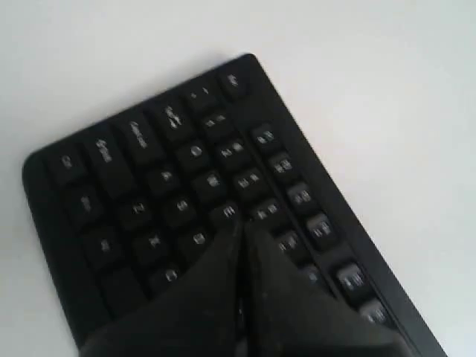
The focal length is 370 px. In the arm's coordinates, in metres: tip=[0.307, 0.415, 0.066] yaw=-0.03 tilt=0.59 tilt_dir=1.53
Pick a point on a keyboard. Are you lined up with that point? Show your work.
Keyboard: pixel (131, 195)
Where the gripper would land: (236, 260)
Gap right in the image ~ -0.054 m
Gap up in the image ~ 0.031 m
Image right, in the arm's axes = (cos(yaw), sin(yaw)) = (cos(-0.03), sin(-0.03)) = (1.000, -0.030)
Image up, in the arm's axes = (-sin(yaw), cos(yaw)) = (0.030, 1.000)
Move = gap right * image right + gap up * image up = -0.054 * (1.000, -0.030) + 0.031 * (0.030, 1.000) = (-0.053, 0.033) m
Target = tip + move = (0.307, 0.415) + (-0.053, 0.033) = (0.254, 0.448) m
Distance to move = sqrt((-0.053)**2 + 0.033**2) = 0.062 m
Lined up (within 0.02 m)? 0.062 >= 0.02, so no
